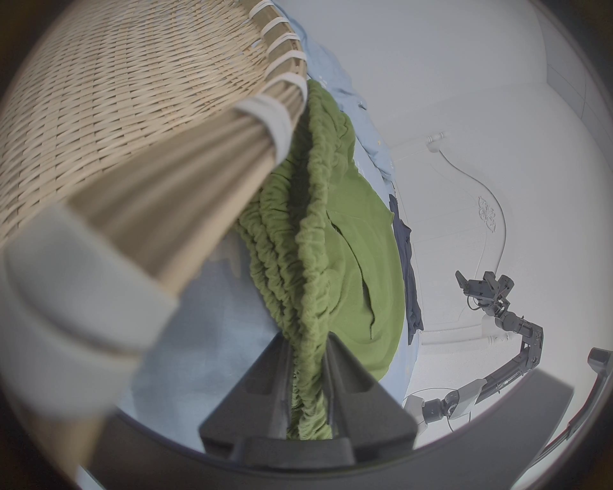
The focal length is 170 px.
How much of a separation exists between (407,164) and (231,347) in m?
1.43

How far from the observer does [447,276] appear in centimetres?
75.3

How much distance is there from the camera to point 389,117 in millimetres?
1296

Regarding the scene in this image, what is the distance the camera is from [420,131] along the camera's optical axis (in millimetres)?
1067

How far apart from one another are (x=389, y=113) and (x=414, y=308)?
172.9cm

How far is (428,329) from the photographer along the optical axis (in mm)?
745

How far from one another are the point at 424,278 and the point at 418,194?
1.840 feet

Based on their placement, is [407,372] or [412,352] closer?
[407,372]

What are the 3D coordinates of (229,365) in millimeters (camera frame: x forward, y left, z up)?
(68, 39, -61)

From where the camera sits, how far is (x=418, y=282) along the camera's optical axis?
862 mm

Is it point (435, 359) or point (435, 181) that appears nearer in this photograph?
point (435, 359)

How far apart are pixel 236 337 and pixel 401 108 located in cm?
200.6

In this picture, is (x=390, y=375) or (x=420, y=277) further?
(x=420, y=277)

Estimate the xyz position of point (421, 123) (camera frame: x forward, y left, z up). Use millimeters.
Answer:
(1079, -1028, 1088)

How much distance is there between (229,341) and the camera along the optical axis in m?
0.07

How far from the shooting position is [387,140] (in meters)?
1.28

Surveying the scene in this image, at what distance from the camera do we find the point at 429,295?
2.604 ft

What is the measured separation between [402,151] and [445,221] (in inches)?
26.24

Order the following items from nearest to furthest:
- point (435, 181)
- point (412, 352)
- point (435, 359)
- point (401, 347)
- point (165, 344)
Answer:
point (165, 344) → point (401, 347) → point (412, 352) → point (435, 359) → point (435, 181)

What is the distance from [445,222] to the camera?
81.8cm

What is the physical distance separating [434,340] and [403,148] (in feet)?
4.50

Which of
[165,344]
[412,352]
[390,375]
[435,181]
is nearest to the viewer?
[165,344]

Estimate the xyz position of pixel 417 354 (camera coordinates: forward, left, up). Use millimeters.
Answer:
(669, -582, -576)
